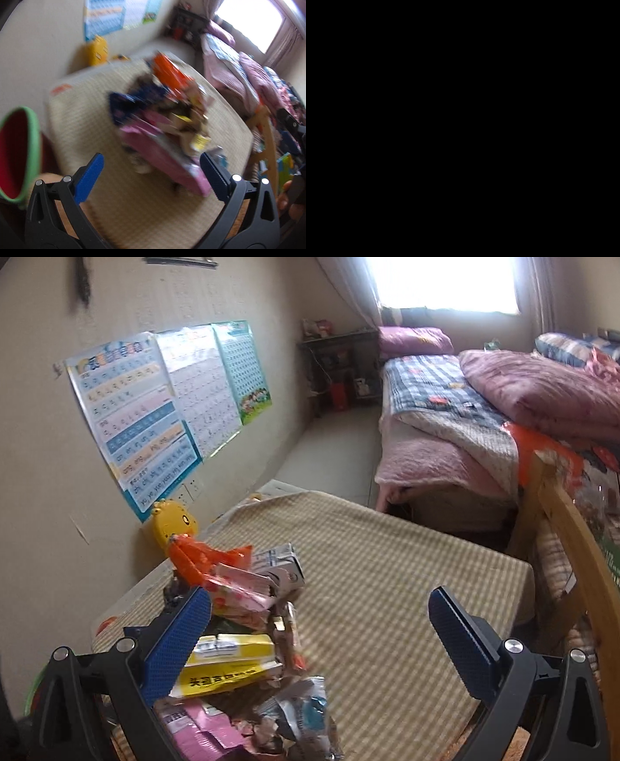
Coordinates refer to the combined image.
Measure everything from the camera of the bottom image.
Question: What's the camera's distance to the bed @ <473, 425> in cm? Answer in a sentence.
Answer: It's 45.7 cm away.

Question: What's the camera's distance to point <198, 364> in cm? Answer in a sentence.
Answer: It's 97.3 cm away.

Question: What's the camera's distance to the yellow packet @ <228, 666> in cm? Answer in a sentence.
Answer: It's 20.7 cm away.

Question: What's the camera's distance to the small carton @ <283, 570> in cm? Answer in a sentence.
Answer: It's 32.3 cm away.

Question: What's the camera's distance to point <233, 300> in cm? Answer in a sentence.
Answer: It's 114.4 cm away.

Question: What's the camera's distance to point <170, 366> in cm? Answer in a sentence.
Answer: It's 83.0 cm away.

